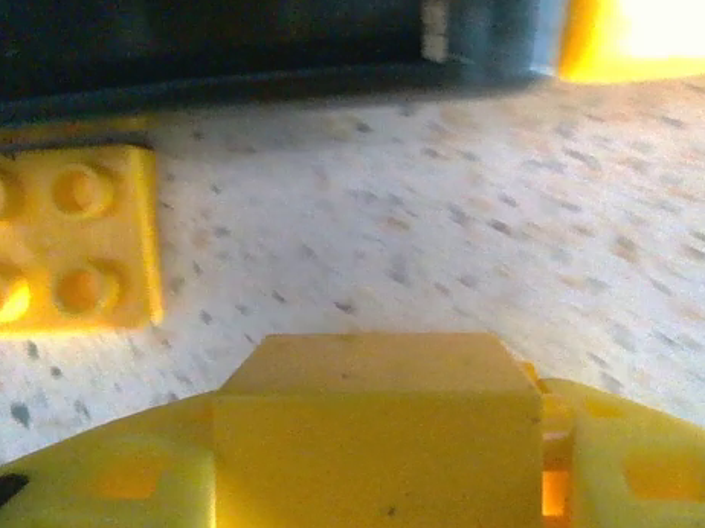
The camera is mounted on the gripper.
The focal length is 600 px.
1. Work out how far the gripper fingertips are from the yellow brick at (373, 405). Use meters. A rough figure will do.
approx 0.03 m
